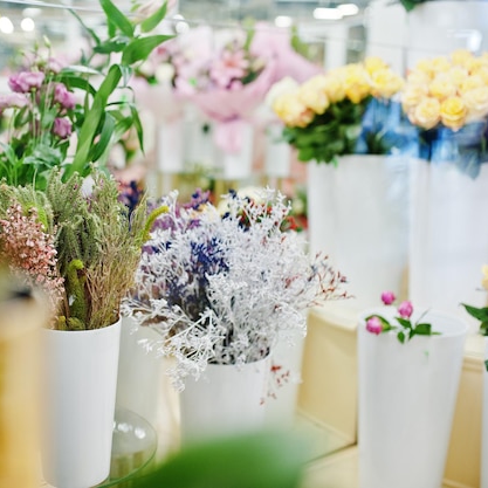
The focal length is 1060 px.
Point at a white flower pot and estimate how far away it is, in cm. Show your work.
Location: (452, 233)
Opposite edges: (442, 310), (460, 171)
Size in pixels = √((460 − 442)² + (310 − 171)²) = 140 px
True size ≈ 33.7 cm
Distance from the camera = focal length × true size ÷ size in pixels = 1060 × 33.7 ÷ 140 = 255.2 cm
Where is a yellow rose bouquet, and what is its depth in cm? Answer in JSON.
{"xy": [476, 108], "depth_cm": 240.9}
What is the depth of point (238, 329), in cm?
201.8
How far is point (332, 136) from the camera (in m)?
2.664
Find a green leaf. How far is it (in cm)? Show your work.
Location: (93, 122)
Opposite edges: (67, 177), (115, 64)
Size in pixels = √((115 − 67)² + (177 − 64)²) = 123 px
True size ≈ 24.2 cm
Distance from the camera = focal length × true size ÷ size in pixels = 1060 × 24.2 ÷ 123 = 208.6 cm
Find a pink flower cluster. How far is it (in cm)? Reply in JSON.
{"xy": [23, 251], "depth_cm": 170.4}
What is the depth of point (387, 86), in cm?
259.6
